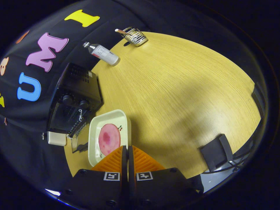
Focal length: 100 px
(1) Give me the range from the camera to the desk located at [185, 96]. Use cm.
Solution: The camera is 19.1cm from the desk located at [185, 96].
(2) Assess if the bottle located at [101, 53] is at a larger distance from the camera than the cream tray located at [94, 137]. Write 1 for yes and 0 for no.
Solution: 1
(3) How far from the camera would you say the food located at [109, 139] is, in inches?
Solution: It's about 7.1in away.
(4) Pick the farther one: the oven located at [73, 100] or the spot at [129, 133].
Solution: The oven located at [73, 100] is the farther one.
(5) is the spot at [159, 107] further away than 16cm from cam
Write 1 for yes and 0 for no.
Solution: 1
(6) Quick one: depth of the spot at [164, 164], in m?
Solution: Somewhere near 0.162m.
